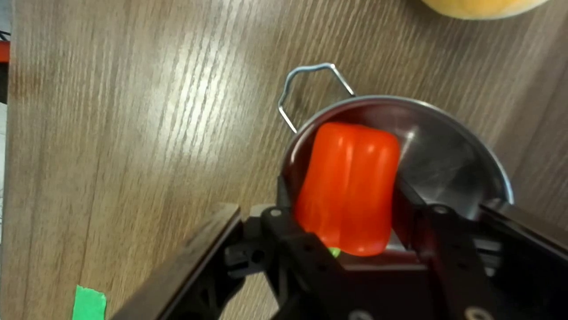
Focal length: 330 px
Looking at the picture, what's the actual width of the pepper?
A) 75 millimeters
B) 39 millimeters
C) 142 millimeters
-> B
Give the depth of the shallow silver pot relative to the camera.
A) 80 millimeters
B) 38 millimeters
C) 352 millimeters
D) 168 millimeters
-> D
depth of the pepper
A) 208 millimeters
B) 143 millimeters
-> B
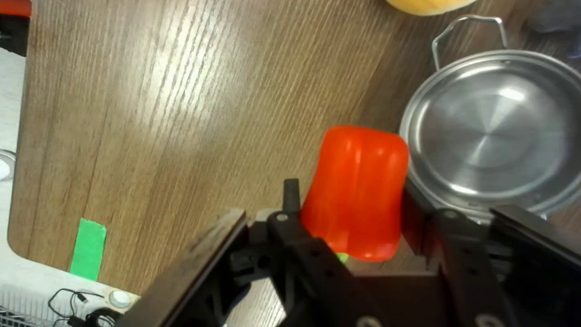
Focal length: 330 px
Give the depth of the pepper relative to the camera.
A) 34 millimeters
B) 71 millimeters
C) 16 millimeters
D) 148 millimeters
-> D
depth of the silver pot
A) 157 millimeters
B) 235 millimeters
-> B
